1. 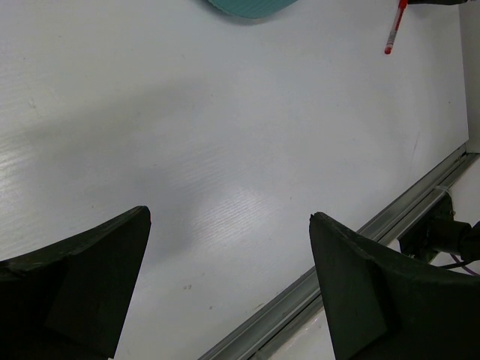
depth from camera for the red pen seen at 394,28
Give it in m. About 0.473 metres.
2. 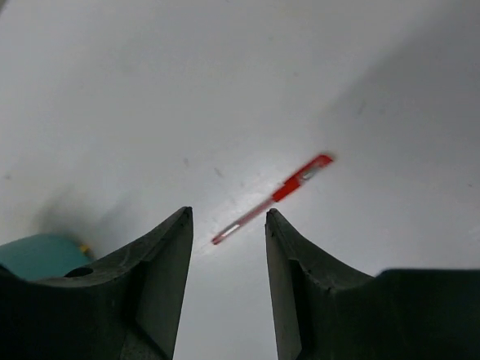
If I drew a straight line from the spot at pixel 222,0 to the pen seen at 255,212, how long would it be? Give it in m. About 0.207 metres.
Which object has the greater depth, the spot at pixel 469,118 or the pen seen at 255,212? The pen seen at 255,212.
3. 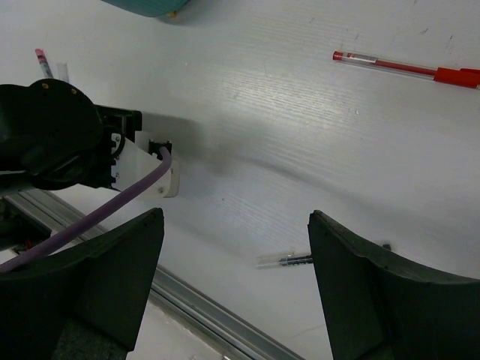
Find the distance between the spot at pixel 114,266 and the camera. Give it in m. About 0.096 metres.
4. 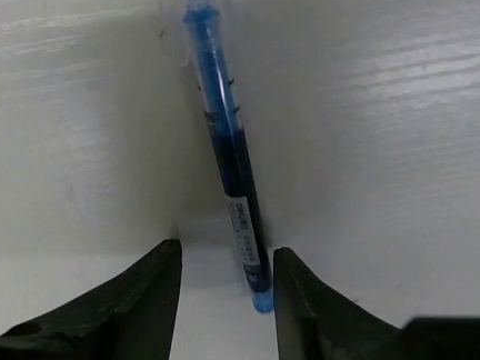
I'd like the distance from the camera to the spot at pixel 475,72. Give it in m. About 0.126 metres.
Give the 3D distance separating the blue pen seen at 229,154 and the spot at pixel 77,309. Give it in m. About 0.059 metres.
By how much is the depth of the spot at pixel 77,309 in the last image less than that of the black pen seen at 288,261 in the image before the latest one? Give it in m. 0.233 metres.
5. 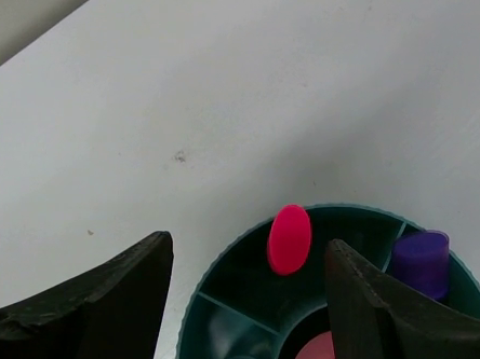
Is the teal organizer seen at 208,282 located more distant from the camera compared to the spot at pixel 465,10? No.
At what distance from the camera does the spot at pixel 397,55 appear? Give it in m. About 0.313 metres.
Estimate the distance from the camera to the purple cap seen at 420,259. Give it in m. About 0.181 metres.
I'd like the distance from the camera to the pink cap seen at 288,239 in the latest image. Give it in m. About 0.175 metres.
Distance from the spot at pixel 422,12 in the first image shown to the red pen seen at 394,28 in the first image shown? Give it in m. About 0.099 metres.
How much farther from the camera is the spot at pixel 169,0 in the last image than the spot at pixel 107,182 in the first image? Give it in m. 0.077 metres.
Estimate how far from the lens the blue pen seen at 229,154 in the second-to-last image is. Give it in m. About 0.125 metres.
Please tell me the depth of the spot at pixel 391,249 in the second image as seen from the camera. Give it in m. About 0.287 metres.
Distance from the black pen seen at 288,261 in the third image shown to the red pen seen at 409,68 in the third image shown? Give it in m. About 0.217 metres.
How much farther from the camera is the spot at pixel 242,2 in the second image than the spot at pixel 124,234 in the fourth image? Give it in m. 0.146 metres.
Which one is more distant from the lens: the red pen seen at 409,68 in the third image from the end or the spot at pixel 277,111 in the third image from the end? The spot at pixel 277,111 in the third image from the end.
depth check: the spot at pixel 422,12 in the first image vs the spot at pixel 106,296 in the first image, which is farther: The spot at pixel 422,12 in the first image.
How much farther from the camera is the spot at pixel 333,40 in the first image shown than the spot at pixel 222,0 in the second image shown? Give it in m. 0.100 metres.
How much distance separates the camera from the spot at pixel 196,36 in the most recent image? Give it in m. About 0.326 metres.
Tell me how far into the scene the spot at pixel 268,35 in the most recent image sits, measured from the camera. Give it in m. About 0.322 metres.
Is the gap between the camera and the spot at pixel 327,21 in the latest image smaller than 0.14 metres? No.
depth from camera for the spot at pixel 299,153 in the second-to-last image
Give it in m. About 0.136 metres.
